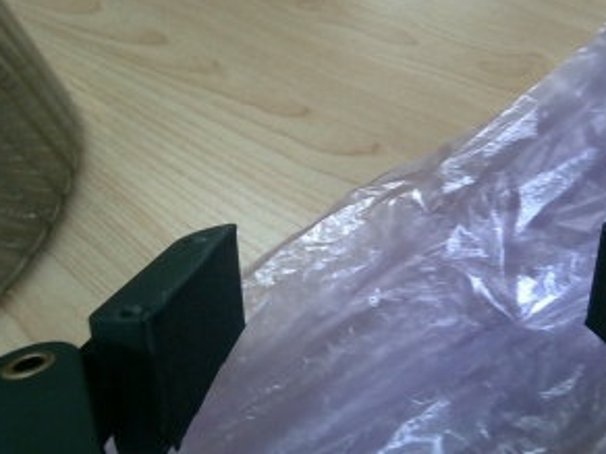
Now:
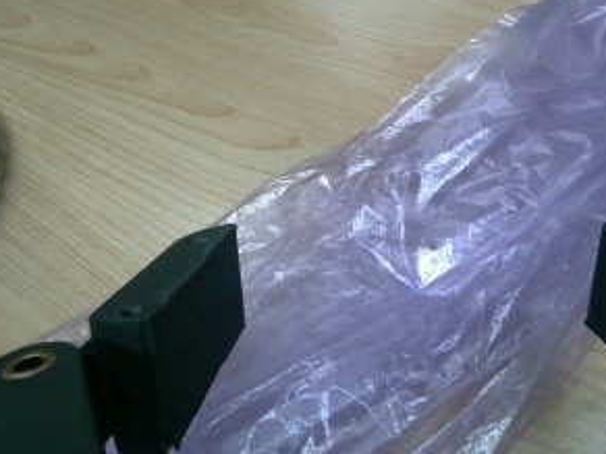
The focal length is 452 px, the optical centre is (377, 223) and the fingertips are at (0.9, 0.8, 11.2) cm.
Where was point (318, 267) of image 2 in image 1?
[412, 291]
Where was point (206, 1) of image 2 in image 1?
out of view
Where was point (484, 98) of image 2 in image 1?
[591, 114]
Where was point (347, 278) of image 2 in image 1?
[444, 306]
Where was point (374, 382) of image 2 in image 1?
[487, 427]
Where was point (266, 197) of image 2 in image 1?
[352, 209]
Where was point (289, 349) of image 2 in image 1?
[390, 382]
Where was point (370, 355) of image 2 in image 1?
[477, 395]
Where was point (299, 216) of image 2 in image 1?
[390, 233]
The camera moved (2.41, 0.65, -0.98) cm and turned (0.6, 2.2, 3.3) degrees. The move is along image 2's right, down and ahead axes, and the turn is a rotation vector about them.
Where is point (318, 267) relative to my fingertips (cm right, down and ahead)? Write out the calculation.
Match in image 1: (412, 291)
Lens distortion: small
Corrected for the turn = (412, 291) rotated by (-0.6, -2.2, -3.3) degrees = (399, 294)
Parallax in x = 399 - 318 = 81 px
Pixels from centre = 399 - 377 = 22 px
Depth = (focal length * move right - pixels from centre * move ahead) / parallax = (452 * 2.41 - 22 * (-0.98)) / 81 = (1089.32 - (-21.56)) / 81 = 1110.88 / 81 = 13.7 cm
Right of the camera = (x - centre x) * depth / focal length = (318 - 377) * 13.7 / 452 = -1.8 cm
Down from the camera = (y - centre y) * depth / focal length = (267 - 223) * 13.7 / 452 = 1.3 cm
From the fingertips = (right, down, depth) - fingertips = (-1.8, 1.3, 13.7) - (0.9, 0.8, 11.2) = (-2.7, 0.5, 2.5) cm
Between the fingers? no
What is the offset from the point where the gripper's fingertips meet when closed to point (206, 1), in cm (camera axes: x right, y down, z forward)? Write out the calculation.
Match in image 1: out of view, so can't triangulate
Estimated depth ≈ 22.5 cm
Right of the camera ≈ -8.6 cm
Down from the camera ≈ -11.2 cm
From the fingertips = (right, down, depth) - fingertips = (-8.6, -11.2, 22.5) - (0.9, 0.8, 11.2) = (-9.5, -12.0, 11.3) cm
Between the fingers? no
